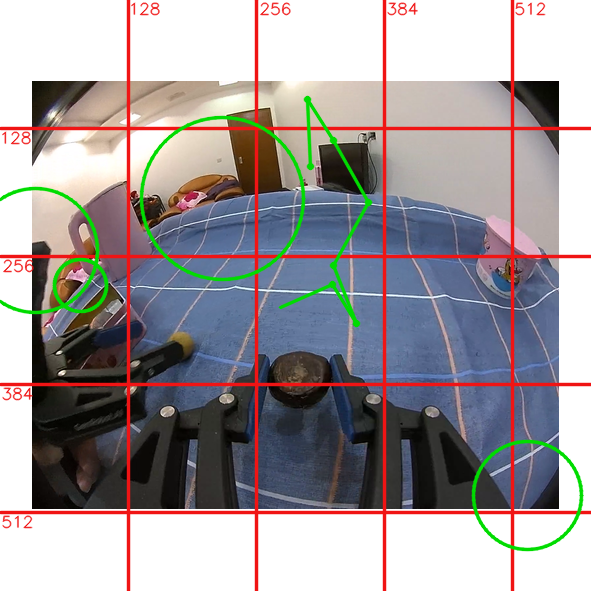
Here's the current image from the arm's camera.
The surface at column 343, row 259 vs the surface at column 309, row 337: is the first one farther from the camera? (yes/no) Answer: yes
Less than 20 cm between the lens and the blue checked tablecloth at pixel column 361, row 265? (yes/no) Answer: no
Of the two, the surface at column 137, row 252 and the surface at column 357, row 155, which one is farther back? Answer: the surface at column 357, row 155
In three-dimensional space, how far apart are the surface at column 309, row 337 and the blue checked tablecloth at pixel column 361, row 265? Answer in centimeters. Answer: 12.2 cm
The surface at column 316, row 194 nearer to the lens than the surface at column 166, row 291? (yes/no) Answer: no
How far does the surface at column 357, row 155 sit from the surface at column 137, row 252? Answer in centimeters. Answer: 150.7 cm
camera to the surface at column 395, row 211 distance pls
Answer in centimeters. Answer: 26.0 cm
